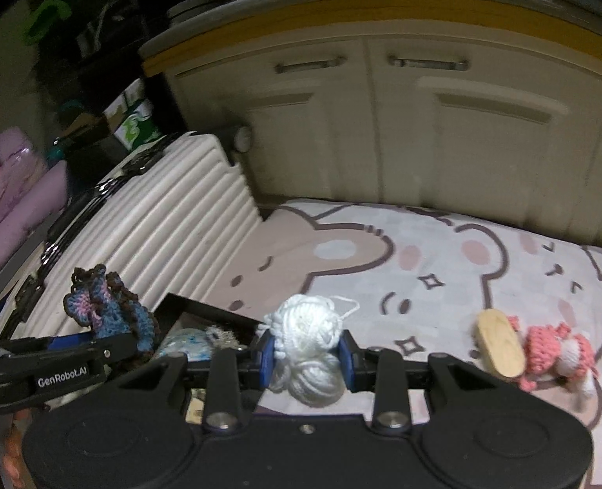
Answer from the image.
**Question:** Next, the distance between the point at [267, 473] and the point at [249, 359]. Measure in millimetres.
**Answer:** 63

**Question:** Next, the distance between the point at [507, 94] and the point at [207, 321]. Measure in millimetres.
**Answer:** 509

**Question:** Next, the distance between the point at [290, 148] and the point at [252, 359]. Measure in millimetres.
**Answer:** 445

